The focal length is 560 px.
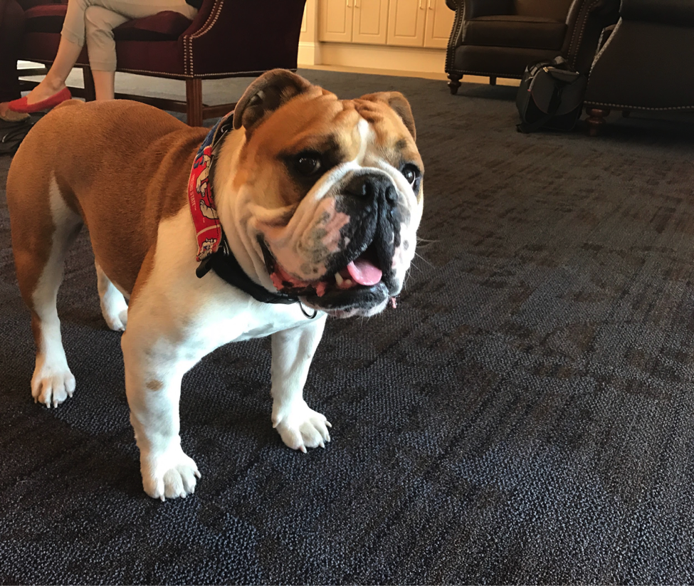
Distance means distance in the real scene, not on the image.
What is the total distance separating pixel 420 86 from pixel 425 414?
5164 mm

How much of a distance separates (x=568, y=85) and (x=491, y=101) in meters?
1.39

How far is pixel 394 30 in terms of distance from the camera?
7.27 metres

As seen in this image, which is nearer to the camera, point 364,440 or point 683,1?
point 364,440

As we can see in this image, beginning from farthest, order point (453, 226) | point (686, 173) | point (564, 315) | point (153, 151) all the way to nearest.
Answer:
1. point (686, 173)
2. point (453, 226)
3. point (564, 315)
4. point (153, 151)

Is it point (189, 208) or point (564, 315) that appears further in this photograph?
point (564, 315)

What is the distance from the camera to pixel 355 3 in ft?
24.3

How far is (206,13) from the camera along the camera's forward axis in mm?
2891

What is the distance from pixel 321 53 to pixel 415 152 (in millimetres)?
7849

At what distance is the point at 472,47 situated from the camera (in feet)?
16.5

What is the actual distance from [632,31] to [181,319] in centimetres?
377

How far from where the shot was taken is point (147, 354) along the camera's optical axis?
0.86 meters

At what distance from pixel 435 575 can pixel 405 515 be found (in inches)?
4.9

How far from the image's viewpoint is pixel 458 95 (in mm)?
5316

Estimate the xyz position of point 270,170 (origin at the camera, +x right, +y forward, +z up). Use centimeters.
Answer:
(-11, 80, 18)

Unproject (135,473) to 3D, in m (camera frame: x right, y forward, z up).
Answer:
(-0.39, 1.03, -0.34)

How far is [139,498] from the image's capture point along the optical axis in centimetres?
98

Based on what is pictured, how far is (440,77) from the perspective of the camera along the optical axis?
6844mm

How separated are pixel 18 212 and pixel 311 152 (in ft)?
2.30

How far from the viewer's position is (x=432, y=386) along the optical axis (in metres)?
1.33

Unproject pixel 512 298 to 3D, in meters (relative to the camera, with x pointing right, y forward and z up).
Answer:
(0.52, 1.74, -0.02)

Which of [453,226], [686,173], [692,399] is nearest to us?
[692,399]

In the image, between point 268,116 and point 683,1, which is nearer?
point 268,116
